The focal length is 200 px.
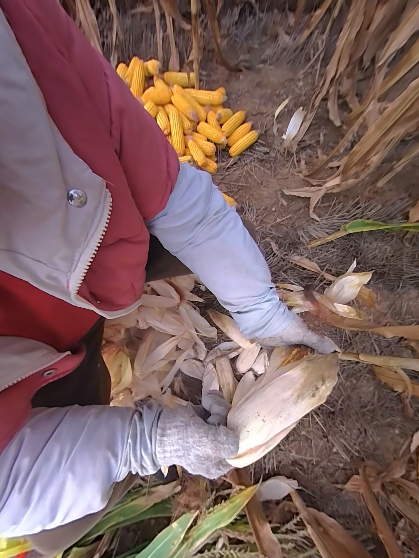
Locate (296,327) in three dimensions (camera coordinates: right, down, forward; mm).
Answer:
(147, 82, 337)

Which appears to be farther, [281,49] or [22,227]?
[281,49]

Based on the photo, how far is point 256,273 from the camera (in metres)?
0.333

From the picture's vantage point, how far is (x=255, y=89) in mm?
1165

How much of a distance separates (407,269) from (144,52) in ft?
6.145

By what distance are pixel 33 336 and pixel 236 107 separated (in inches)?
53.92

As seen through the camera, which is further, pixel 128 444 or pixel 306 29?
pixel 306 29

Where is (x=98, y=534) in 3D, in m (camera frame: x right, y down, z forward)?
(-0.313, 0.721, 0.562)

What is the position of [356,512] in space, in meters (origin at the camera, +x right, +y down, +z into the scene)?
(0.491, 0.779, 0.664)

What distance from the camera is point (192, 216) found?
11.19 inches

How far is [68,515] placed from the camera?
0.769ft

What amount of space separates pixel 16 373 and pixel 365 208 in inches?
46.62

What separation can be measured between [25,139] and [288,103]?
135.7cm

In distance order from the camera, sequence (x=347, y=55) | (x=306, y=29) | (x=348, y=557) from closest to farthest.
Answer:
(x=348, y=557) → (x=347, y=55) → (x=306, y=29)

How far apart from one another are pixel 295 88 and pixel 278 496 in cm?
193.7

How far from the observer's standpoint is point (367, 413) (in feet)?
2.287

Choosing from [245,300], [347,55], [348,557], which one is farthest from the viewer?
[347,55]

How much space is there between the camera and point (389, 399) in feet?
2.444

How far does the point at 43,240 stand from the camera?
0.138 meters

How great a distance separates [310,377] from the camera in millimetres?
276

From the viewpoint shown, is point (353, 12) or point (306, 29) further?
point (306, 29)

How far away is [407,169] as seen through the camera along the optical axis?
3.514ft

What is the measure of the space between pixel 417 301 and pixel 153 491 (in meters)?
1.221
